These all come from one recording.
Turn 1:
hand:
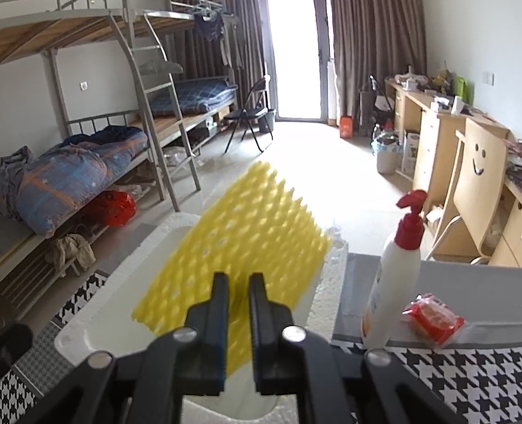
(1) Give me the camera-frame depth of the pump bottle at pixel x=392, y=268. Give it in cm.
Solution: Close to 23.4 centimeters.
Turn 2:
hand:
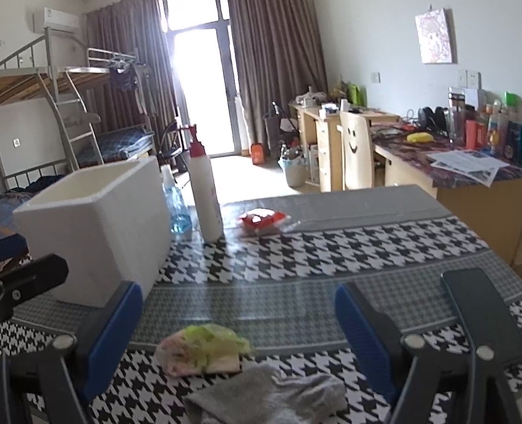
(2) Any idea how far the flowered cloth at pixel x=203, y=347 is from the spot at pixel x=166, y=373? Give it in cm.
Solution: Looks like 5.1 centimeters.
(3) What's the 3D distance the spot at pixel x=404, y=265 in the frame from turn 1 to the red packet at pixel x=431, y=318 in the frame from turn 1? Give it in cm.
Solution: About 13.6 centimeters.
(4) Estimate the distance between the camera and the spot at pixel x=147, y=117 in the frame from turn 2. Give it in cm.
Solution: It's about 335.1 centimeters away.
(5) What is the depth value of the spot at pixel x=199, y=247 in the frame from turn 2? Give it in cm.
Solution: It's roughly 45.3 centimeters from the lens.
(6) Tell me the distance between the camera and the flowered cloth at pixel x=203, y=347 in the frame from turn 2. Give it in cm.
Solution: 23.7 centimeters from the camera.
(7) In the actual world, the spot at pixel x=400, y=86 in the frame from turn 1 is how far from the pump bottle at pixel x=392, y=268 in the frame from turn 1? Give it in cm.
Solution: 268.7 centimeters
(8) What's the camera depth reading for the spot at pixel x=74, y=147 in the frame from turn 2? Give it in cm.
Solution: Looks like 295.3 centimeters.
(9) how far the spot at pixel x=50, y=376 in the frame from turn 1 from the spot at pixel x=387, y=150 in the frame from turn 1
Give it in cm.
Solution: 247.8 centimeters or so.
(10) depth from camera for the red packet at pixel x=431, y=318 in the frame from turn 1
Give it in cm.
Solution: It's about 28.7 centimeters away.
